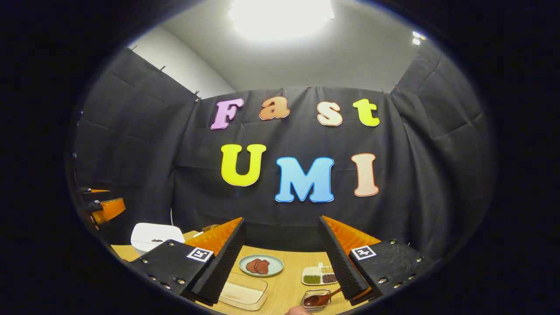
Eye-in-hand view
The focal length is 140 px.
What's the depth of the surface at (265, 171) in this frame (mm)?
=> About 881mm
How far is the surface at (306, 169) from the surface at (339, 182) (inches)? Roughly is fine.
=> About 9in
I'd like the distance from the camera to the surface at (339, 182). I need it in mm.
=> About 775mm
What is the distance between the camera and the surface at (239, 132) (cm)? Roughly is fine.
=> About 99cm
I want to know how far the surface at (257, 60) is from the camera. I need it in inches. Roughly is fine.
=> About 65in
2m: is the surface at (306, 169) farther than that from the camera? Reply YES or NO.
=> NO
